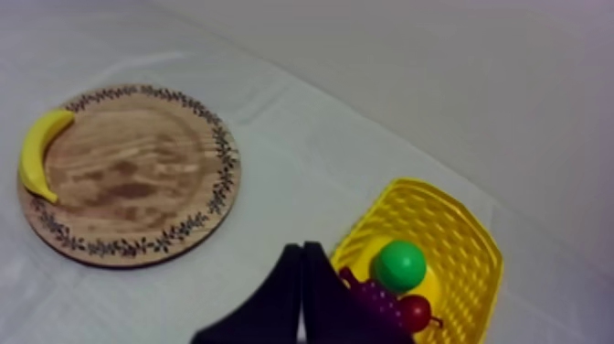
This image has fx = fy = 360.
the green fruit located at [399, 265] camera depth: 39 centimeters
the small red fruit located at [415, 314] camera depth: 37 centimeters
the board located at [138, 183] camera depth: 40 centimeters
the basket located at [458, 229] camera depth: 43 centimeters
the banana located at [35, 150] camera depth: 33 centimeters
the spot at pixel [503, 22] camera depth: 49 centimeters
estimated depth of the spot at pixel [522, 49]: 49 centimeters
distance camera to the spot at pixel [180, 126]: 48 centimeters
